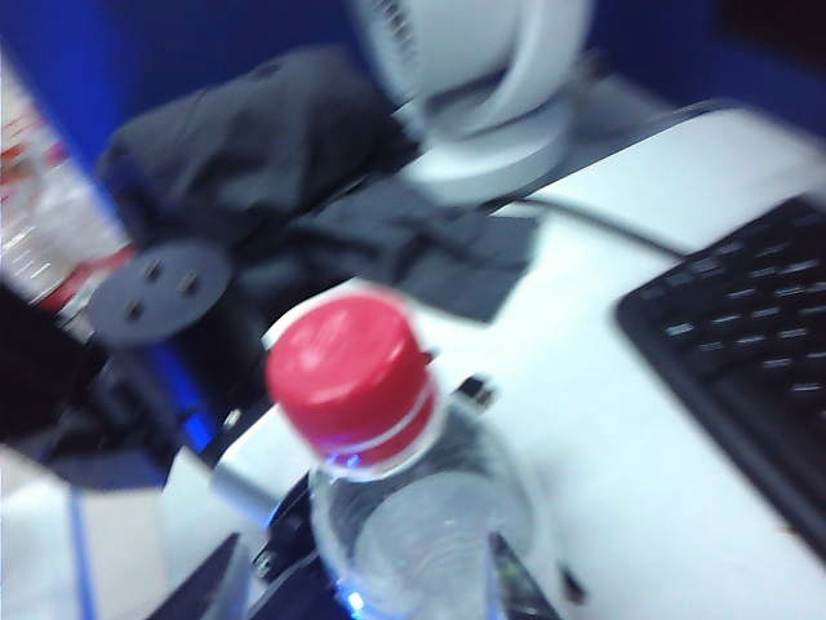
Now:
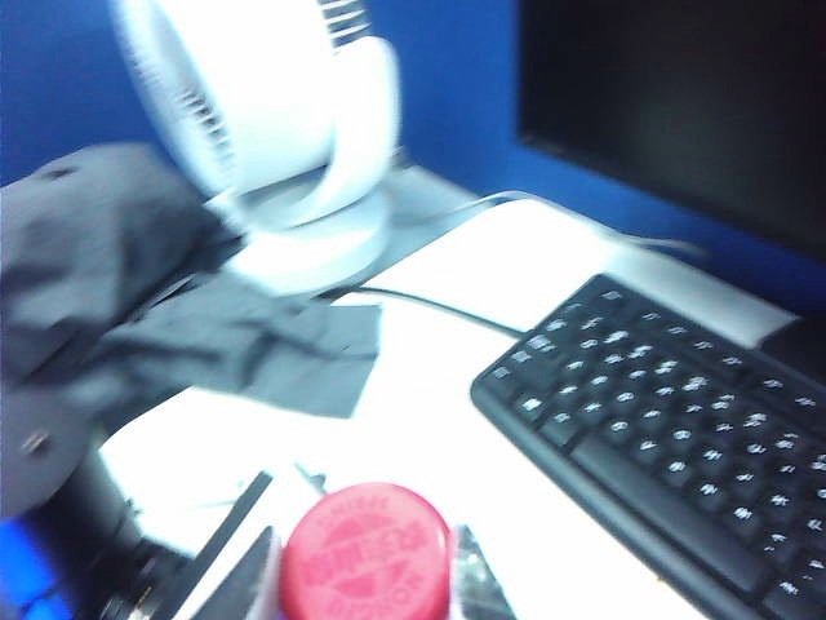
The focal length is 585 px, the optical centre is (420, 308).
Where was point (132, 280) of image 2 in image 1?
[316, 175]
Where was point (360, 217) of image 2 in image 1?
[538, 125]
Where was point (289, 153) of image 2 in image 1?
[466, 55]
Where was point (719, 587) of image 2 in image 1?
out of view
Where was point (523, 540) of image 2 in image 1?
[640, 461]
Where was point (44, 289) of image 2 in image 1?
[244, 177]
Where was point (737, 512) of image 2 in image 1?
out of view
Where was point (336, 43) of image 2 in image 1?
out of view
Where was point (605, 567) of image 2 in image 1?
[727, 505]
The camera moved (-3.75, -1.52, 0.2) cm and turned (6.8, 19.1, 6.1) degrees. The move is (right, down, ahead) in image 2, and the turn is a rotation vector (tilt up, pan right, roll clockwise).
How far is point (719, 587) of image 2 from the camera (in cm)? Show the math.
In image 1: out of view, so can't triangulate
Depth ≈ 29.4 cm
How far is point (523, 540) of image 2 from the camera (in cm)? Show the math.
In image 1: (640, 461)
Lens distortion: small
Without the rotation = (640, 461) rotated by (-6.8, -19.1, -6.1) degrees = (457, 511)
Disparity in x = 457 − 523 = -66 px
Pixels from centre = 457 − 420 = 37 px
Depth = (focal length × move right − pixels from centre × move ahead) ÷ disparity = (585 × (-3.75) − 37 × 0.2) ÷ (-66) = (-2193.75 − 7.4) ÷ (-66) = -2201.15 ÷ (-66) = 33.4 cm
